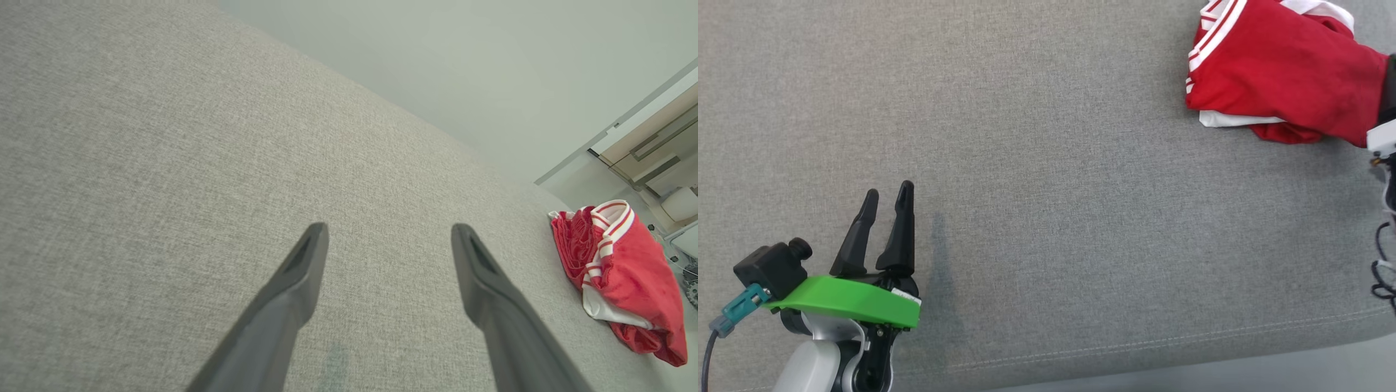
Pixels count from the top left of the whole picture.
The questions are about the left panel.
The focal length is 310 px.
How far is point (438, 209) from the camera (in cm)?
26.8
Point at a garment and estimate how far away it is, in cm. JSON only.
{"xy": [631, 283], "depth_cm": 31.6}
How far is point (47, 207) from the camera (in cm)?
11.7
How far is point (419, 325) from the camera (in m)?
0.19
